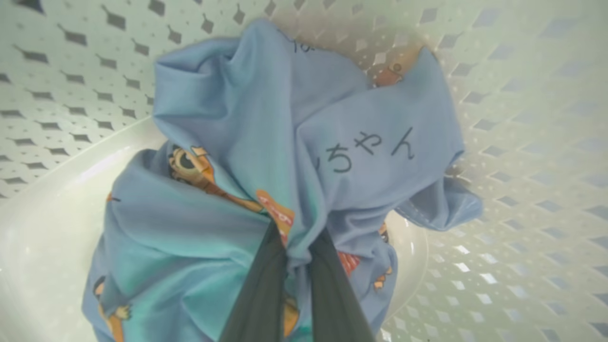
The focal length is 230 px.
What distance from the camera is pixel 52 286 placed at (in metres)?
0.113

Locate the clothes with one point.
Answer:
(266, 143)

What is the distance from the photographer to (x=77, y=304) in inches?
4.65
